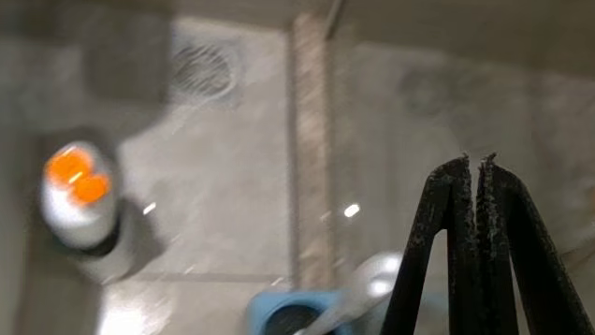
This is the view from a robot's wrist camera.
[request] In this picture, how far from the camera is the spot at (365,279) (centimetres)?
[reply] 38.9 cm.
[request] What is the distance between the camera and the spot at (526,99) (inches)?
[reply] 37.8 in.
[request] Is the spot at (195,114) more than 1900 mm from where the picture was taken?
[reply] Nope.
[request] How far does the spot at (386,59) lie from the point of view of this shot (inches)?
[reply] 36.4 in.
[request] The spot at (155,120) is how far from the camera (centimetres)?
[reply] 83.2 cm.
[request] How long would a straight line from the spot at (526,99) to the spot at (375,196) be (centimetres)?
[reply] 33.4 cm.
